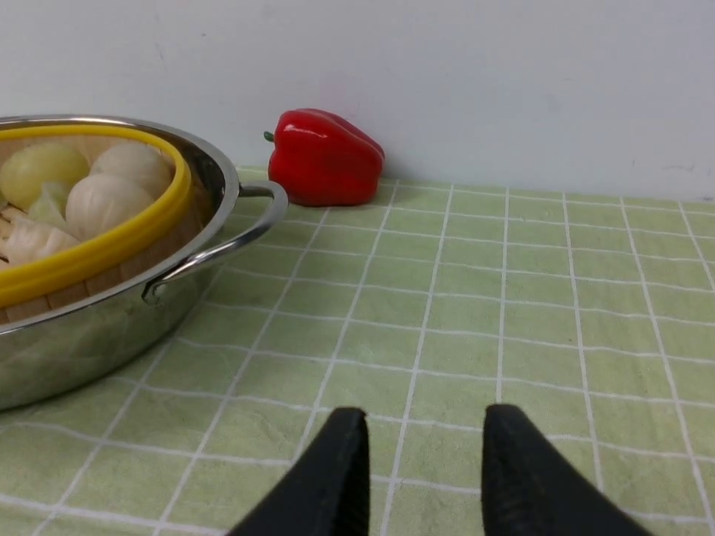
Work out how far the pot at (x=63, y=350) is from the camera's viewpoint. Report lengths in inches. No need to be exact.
That's 12 inches.
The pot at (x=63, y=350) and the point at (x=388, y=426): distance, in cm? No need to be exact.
About 15 centimeters.
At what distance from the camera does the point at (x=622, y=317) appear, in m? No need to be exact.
Maybe 0.39 meters.
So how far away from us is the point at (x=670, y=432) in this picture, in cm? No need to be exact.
It's 31 centimeters away.
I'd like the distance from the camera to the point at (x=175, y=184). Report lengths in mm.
Depth: 366 millimeters.
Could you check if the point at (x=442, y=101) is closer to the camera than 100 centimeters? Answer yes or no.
Yes
